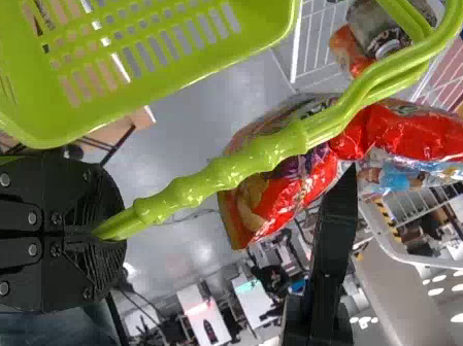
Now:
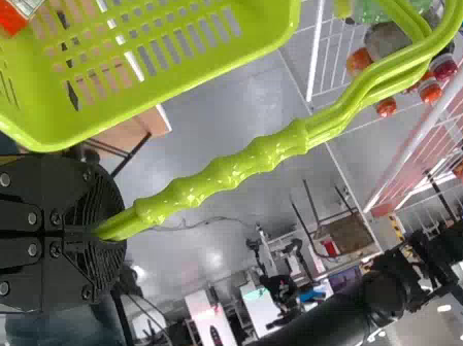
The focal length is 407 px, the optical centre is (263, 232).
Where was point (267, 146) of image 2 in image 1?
moved
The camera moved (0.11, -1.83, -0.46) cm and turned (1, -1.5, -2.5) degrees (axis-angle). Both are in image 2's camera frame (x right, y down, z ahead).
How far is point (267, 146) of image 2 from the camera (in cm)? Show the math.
In image 1: it moved, so can't triangulate
Estimated depth ≈ 20.4 cm
